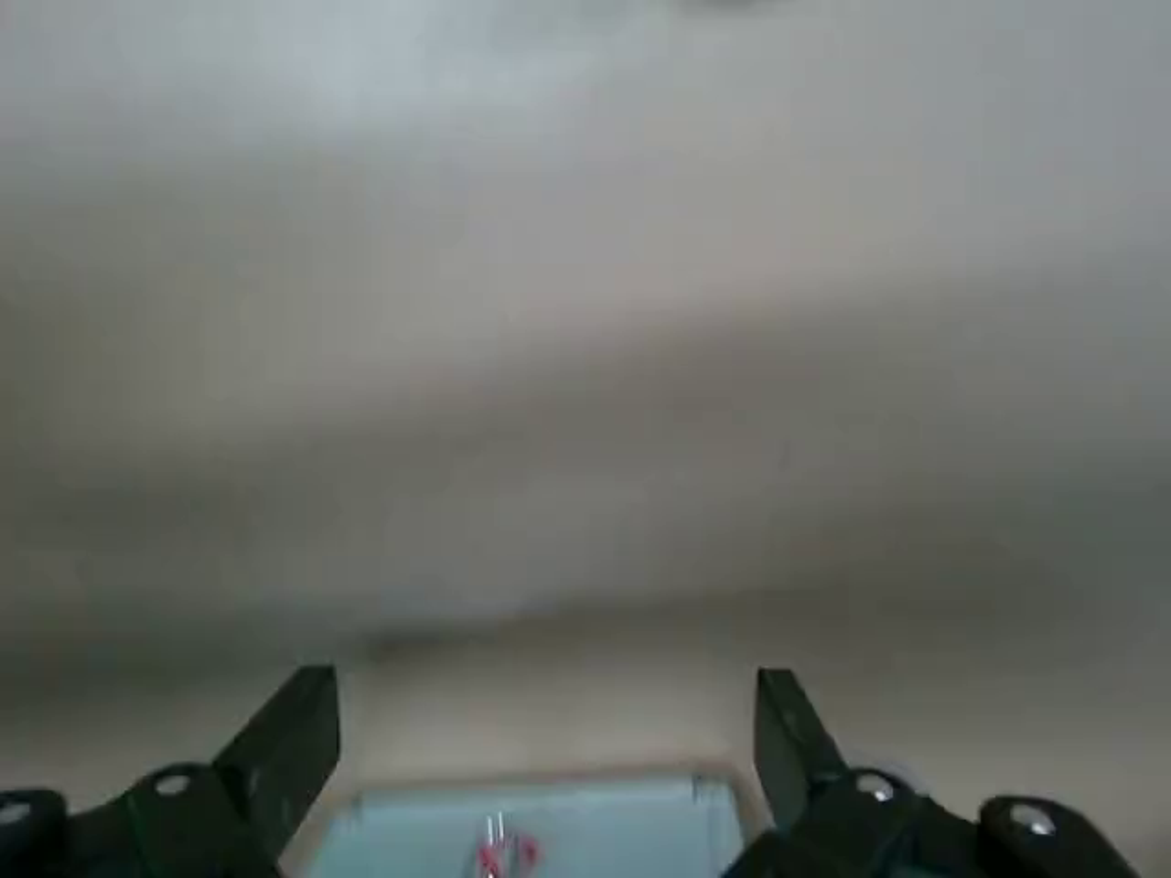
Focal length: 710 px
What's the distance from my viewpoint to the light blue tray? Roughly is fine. Maybe 39 cm.
